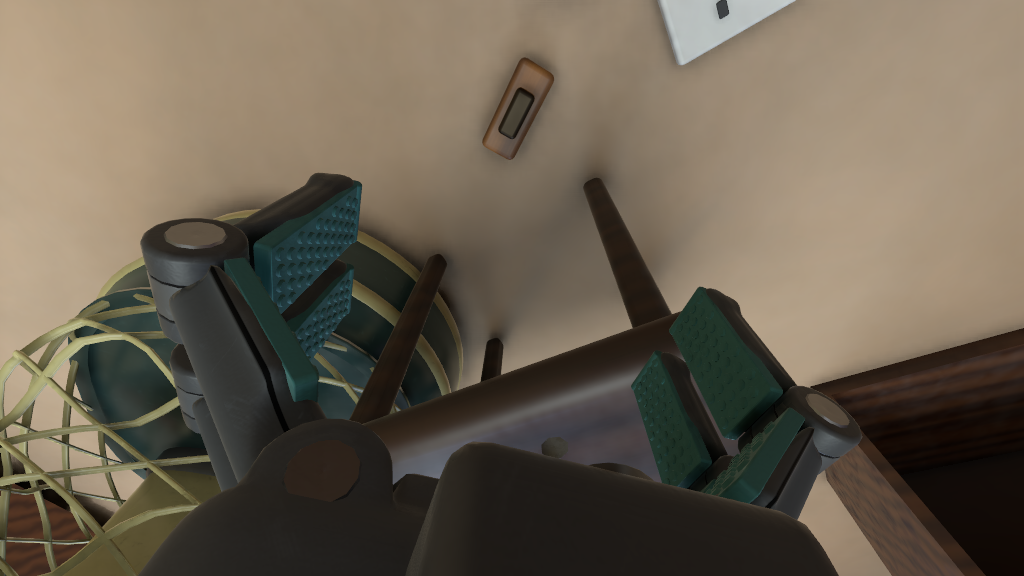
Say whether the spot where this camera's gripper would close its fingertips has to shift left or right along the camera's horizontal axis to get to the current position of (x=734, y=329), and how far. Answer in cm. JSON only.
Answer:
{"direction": "right", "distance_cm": 6.2}

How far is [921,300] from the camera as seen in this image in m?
0.656

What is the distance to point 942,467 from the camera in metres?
0.838

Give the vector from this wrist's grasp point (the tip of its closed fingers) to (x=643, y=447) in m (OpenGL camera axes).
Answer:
(0.081, -0.096, -0.105)

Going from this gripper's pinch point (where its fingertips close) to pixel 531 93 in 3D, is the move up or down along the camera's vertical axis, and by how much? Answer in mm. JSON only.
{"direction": "up", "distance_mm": 244}

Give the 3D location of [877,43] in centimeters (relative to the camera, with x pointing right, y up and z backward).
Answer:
(44.5, 29.8, -46.9)

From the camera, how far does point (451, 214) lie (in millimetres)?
611

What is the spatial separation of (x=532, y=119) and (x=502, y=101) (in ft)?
0.146

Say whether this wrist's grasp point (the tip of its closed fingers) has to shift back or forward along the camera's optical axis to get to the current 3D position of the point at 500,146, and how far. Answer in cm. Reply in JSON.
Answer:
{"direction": "forward", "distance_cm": 38.8}

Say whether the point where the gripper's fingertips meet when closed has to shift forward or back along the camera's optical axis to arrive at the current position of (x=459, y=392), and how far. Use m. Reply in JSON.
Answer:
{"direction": "forward", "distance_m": 0.124}

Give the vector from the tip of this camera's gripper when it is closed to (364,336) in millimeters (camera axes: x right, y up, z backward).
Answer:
(-196, -61, -372)

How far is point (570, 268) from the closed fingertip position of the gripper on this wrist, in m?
0.528

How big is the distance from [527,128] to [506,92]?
5.1 centimetres

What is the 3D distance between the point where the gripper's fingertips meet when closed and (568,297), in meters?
0.557

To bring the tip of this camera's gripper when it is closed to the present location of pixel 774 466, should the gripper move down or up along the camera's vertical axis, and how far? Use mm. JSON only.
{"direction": "down", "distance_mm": 29}

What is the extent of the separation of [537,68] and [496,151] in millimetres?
112

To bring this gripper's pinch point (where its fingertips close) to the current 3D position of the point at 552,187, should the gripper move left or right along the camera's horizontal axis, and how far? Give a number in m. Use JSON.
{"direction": "right", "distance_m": 0.060}

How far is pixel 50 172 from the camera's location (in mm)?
603

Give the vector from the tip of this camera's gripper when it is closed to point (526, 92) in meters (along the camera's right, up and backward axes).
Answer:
(0.016, 0.244, -0.337)

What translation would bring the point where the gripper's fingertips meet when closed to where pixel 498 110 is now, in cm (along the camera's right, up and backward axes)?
(-1.9, 23.5, -36.6)
